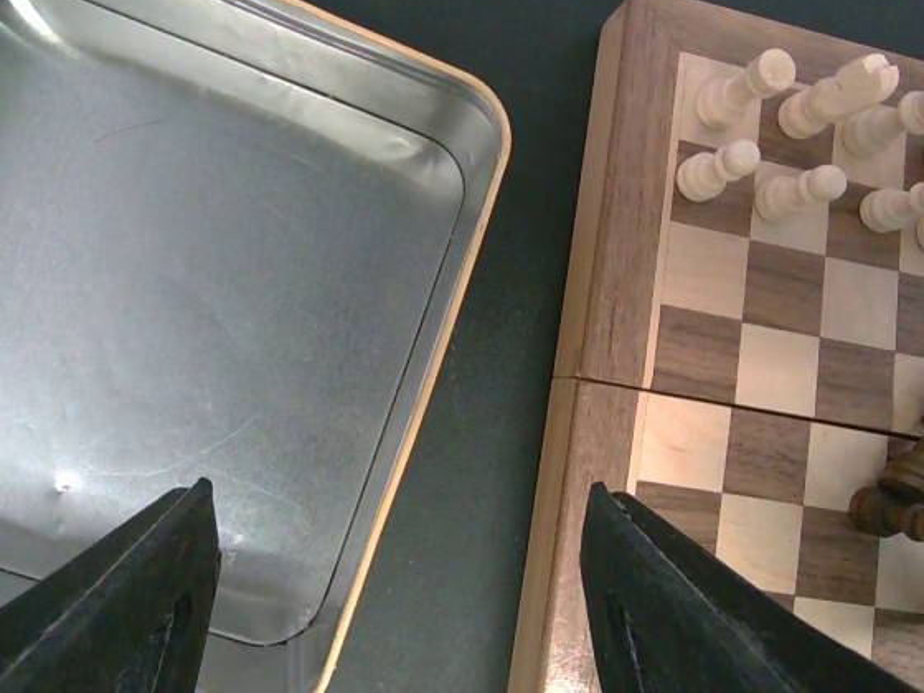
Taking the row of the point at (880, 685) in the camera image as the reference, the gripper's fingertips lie above it.
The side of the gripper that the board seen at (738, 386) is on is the right.
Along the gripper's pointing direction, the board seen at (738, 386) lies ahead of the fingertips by 0.114 m.
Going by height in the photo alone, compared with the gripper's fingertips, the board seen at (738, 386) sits higher.
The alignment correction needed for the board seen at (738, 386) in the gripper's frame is 0.113 m right and 0.049 m down.
